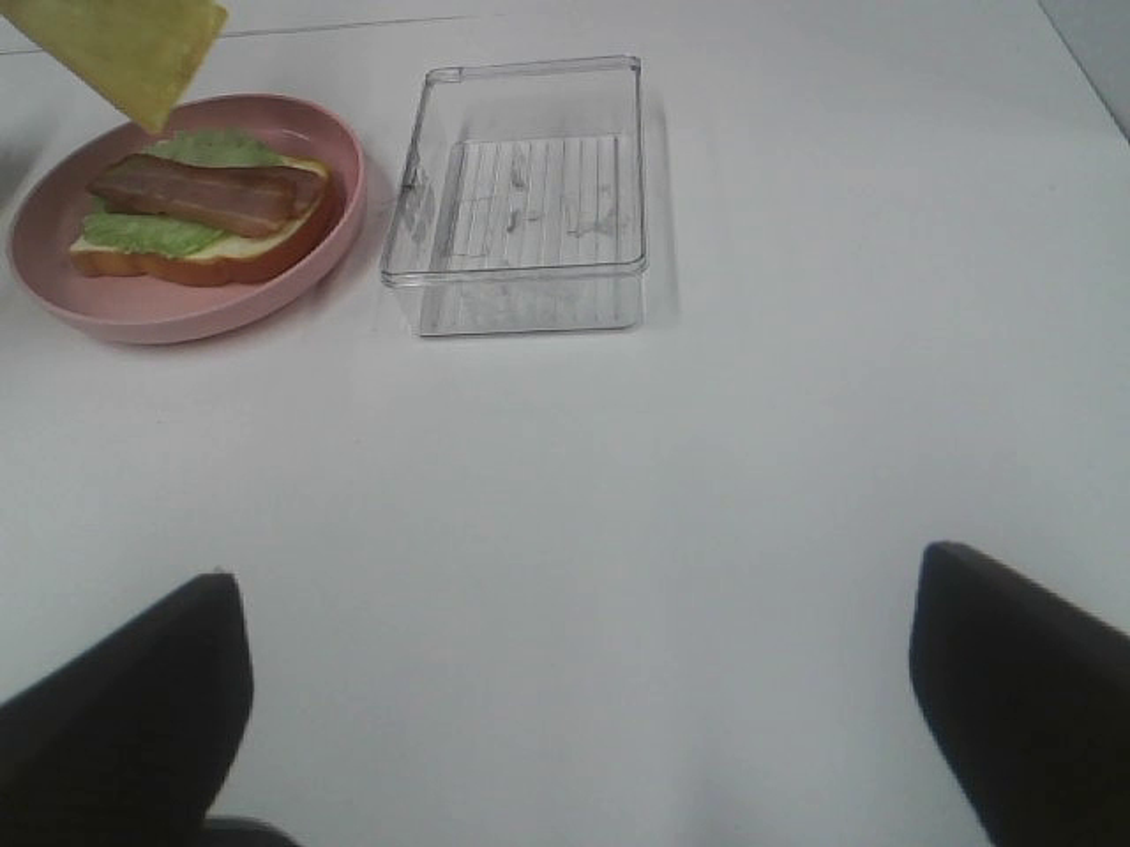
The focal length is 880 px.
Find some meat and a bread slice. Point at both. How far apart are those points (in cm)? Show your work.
Meat: pixel (244, 202), depth ≈ 50.0 cm
Bread slice: pixel (230, 260), depth ≈ 48.6 cm
Difference across the image ≈ 3.5 cm
Depth difference = 50.0 - 48.6 = 1.4 cm
Distance = √(difference across the image² + depth difference²) = √(3.5² + 1.4²) = 3.8 cm
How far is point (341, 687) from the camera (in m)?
0.350
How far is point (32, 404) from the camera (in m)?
0.462
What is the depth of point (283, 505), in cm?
40.8
